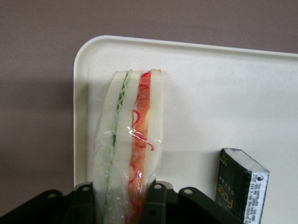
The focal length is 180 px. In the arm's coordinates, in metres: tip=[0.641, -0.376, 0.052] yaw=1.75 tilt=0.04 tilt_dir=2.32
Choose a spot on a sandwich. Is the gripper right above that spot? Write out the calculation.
Sandwich: at (133, 140)
Where the gripper would land: (136, 172)
Gap right in the image ≈ -0.001 m
Gap up in the image ≈ 0.039 m
Image right, in the arm's axes = (cos(yaw), sin(yaw)) = (cos(1.75), sin(1.75)) = (-0.178, 0.984)
Image up, in the arm's axes = (-sin(yaw), cos(yaw)) = (-0.984, -0.178)
Move = gap right · image right + gap up · image up = -0.001 · (-0.178, 0.984) + 0.039 · (-0.984, -0.178) = (-0.038, -0.008) m
New position = tip + move = (0.641, -0.376) + (-0.038, -0.008) = (0.603, -0.384) m
Distance to move = √((-0.038)² + (-0.008)²) = 0.039 m
Lined up (within 0.02 m)? 0.039 ≥ 0.02, so no
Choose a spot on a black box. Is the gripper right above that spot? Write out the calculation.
Black box: at (241, 184)
Where the gripper would land: (136, 172)
Gap right in the image ≈ 0.095 m
Gap up in the image ≈ -0.013 m
Image right, in the arm's axes = (cos(yaw), sin(yaw)) = (cos(1.75), sin(1.75)) = (-0.178, 0.984)
Image up, in the arm's axes = (-sin(yaw), cos(yaw)) = (-0.984, -0.178)
Move = gap right · image right + gap up · image up = 0.095 · (-0.178, 0.984) + (-0.013) · (-0.984, -0.178) = (-0.004, 0.096) m
New position = tip + move = (0.641, -0.376) + (-0.004, 0.096) = (0.637, -0.280) m
Distance to move = √((-0.004)² + 0.096²) = 0.096 m
Lined up (within 0.02 m)? 0.096 ≥ 0.02, so no
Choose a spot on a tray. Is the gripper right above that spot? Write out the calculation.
Tray: at (209, 93)
Where the gripper would land: (136, 172)
Gap right in the image ≈ 0.081 m
Gap up in the image ≈ 0.069 m
Image right, in the arm's axes = (cos(yaw), sin(yaw)) = (cos(1.75), sin(1.75)) = (-0.178, 0.984)
Image up, in the arm's axes = (-sin(yaw), cos(yaw)) = (-0.984, -0.178)
Move = gap right · image right + gap up · image up = 0.081 · (-0.178, 0.984) + 0.069 · (-0.984, -0.178) = (-0.082, 0.067) m
New position = tip + move = (0.641, -0.376) + (-0.082, 0.067) = (0.559, -0.309) m
Distance to move = √((-0.082)² + 0.067²) = 0.106 m
Lined up (within 0.02 m)? 0.106 ≥ 0.02, so no
